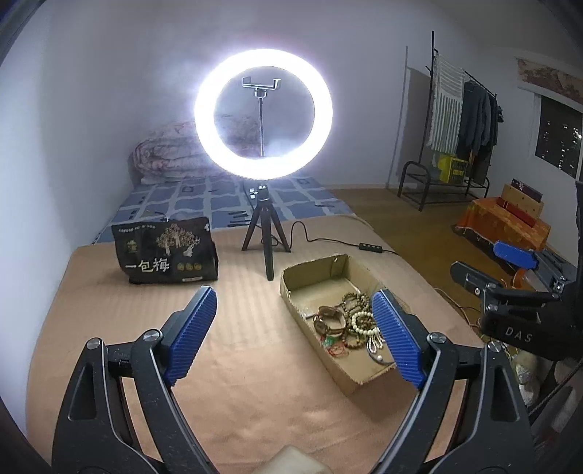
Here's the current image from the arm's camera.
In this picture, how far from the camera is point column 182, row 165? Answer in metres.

1.039m.

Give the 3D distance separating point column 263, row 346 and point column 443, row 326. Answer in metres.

0.378m.

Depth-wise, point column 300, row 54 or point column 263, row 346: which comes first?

Point column 263, row 346.

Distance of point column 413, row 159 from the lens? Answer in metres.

2.107m.

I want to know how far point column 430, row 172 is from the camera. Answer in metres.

1.722m.

